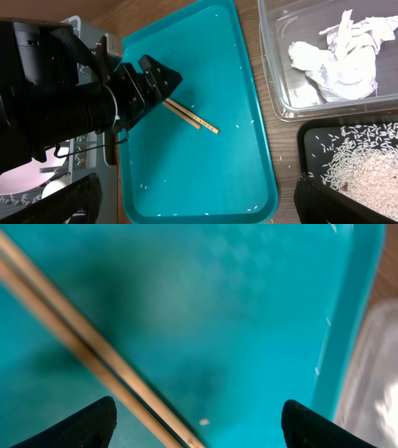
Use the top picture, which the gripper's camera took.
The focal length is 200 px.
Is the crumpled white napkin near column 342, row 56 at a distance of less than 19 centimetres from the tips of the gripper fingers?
No.
